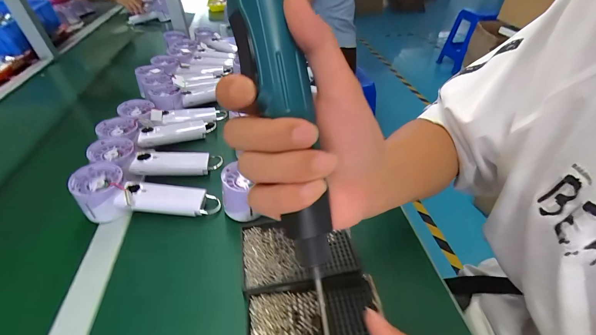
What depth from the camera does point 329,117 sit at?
16.7cm

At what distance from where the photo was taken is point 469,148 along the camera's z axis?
0.298m

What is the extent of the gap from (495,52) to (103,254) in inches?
22.10

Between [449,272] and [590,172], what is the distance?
303mm

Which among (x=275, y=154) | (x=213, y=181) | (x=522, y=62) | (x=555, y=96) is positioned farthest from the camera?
(x=213, y=181)

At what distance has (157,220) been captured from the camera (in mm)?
398

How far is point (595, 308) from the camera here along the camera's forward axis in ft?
0.730

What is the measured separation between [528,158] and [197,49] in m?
0.807

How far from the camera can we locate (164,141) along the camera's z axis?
0.514 meters

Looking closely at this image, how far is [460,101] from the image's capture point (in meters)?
0.289

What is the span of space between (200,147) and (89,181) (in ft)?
0.647

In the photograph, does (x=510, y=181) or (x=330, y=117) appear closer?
(x=330, y=117)

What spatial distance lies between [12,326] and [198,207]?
821 mm

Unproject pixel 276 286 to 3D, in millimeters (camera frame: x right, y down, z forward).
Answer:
(-24, 131, 305)

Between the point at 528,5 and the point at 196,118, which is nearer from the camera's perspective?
the point at 196,118

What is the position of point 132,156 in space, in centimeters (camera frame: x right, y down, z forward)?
(-26.6, -1.8, 44.3)

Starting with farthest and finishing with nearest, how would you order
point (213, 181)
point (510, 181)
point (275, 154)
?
point (213, 181) → point (510, 181) → point (275, 154)

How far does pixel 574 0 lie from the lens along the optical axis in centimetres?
21.6

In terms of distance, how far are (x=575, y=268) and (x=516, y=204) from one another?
0.067 m

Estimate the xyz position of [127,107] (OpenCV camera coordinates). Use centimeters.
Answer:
(-32.9, -11.6, 53.4)

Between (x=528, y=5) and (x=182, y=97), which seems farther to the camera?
(x=528, y=5)

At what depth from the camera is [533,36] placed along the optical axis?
9.45 inches

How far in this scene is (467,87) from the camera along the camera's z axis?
0.954 feet
